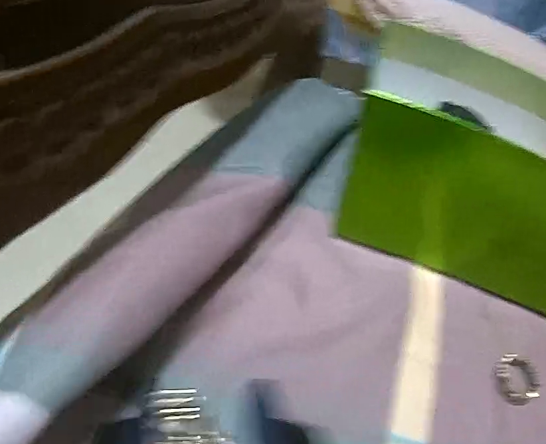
For this photo, is the surface at <460, 283> or the surface at <157, 60> closer to the camera?

The surface at <157, 60>.

Give the depth of the surface at <174, 211> relative to the camera.

15.3 centimeters.

Which of the surface at <403, 267> and the surface at <145, 95> is the camera farther from?

The surface at <403, 267>.

Tell me the distance from the viewpoint to the surface at <397, 272>.

18.2 centimeters.

